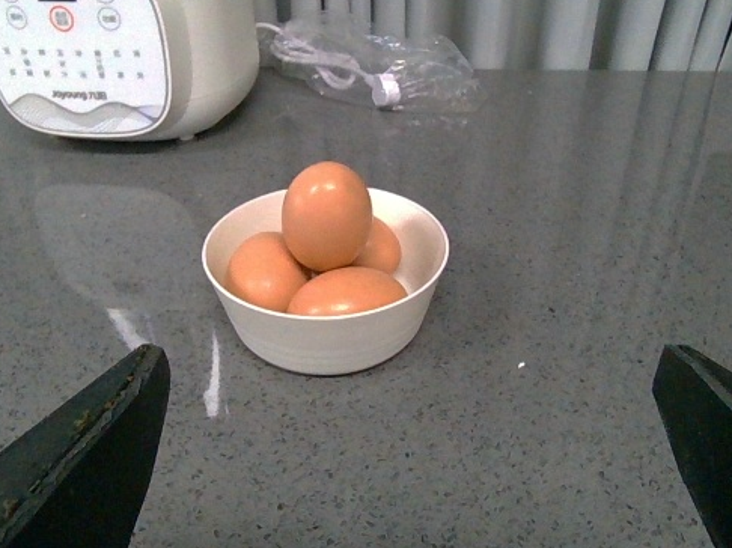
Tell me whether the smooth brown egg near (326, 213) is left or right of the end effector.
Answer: left
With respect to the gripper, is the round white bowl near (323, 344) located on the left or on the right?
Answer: left
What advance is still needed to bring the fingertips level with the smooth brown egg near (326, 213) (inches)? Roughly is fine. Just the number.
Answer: 6
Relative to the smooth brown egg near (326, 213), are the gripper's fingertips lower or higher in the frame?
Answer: lower
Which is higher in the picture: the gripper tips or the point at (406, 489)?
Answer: the gripper tips
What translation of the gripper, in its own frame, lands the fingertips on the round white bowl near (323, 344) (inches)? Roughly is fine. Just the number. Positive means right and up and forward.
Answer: (-1, -4, 5)
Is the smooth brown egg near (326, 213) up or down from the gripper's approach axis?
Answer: down
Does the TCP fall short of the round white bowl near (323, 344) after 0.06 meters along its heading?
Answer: yes
